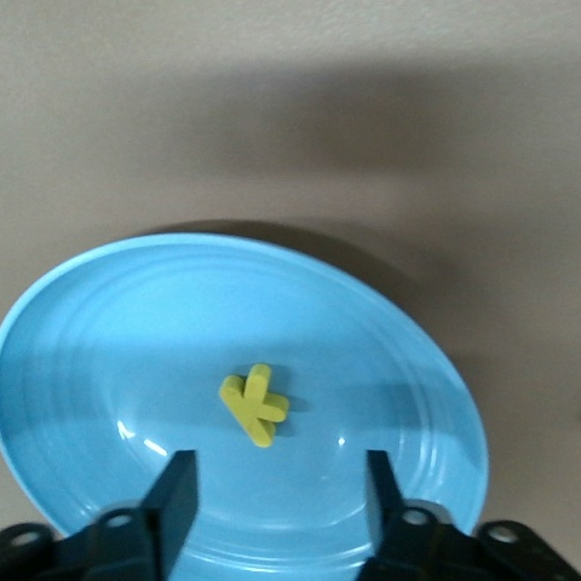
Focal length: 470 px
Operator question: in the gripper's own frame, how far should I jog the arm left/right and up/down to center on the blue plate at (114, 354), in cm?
left by 6.8 cm, up by 3.7 cm
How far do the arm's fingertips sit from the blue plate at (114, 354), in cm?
~8.2 cm
